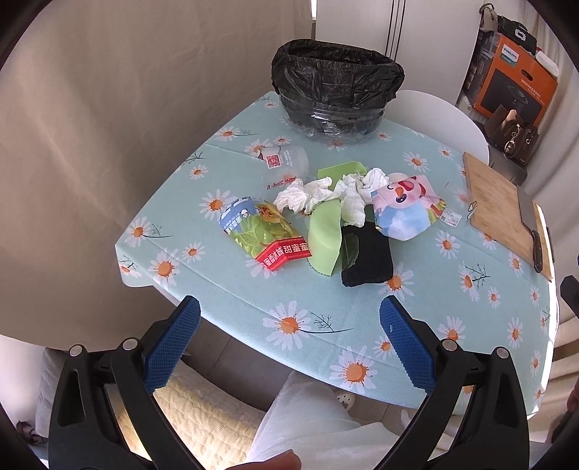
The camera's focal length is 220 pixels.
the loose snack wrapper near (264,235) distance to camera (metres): 0.28
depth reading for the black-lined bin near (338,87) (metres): 0.29
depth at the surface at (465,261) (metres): 0.30
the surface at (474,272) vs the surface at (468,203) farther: surface at (468,203)
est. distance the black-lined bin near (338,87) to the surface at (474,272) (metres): 0.39
